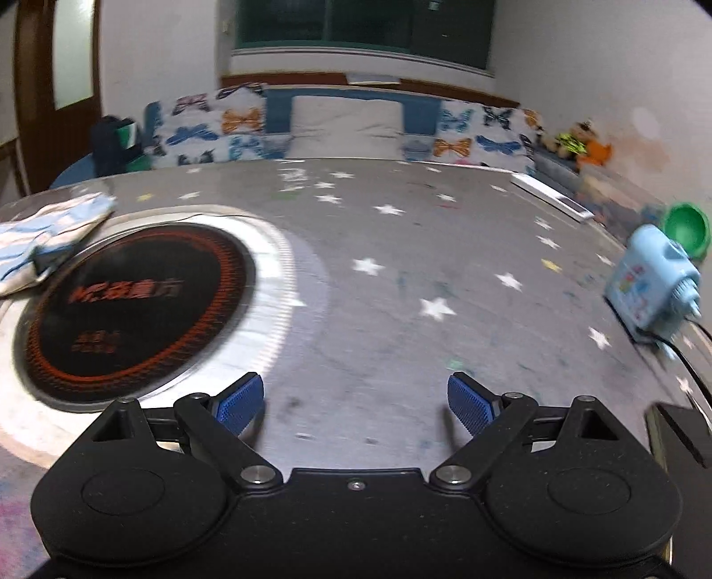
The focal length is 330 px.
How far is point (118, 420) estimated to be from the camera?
0.238 ft

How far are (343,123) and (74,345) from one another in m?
1.640

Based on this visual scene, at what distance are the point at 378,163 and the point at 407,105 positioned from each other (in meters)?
1.421

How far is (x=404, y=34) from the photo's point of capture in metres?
2.000

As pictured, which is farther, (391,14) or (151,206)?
(391,14)

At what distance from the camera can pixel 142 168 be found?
1.203 meters

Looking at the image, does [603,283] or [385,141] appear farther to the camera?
[385,141]

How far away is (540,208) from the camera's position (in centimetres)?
43.3

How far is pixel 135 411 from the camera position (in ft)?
0.243

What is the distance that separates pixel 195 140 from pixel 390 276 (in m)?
1.580

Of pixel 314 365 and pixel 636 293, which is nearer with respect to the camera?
pixel 314 365

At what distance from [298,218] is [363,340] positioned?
0.568 feet

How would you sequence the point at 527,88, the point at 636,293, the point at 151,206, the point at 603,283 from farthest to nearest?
the point at 527,88
the point at 151,206
the point at 603,283
the point at 636,293

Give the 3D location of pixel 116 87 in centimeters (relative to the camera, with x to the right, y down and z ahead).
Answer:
(-147.7, -128.8, 131.0)

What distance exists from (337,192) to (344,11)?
2483mm

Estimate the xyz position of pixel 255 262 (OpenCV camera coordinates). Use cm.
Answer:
(-8.4, -2.9, 26.3)

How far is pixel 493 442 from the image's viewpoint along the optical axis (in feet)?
0.217

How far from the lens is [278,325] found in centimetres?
20.9

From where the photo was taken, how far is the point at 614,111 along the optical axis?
44.32 inches

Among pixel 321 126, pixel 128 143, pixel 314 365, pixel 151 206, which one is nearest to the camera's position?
pixel 314 365

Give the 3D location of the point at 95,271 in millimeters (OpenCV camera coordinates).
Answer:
(-244, -25, 238)

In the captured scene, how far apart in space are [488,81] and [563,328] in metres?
2.834

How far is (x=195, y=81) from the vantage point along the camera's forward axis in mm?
1455
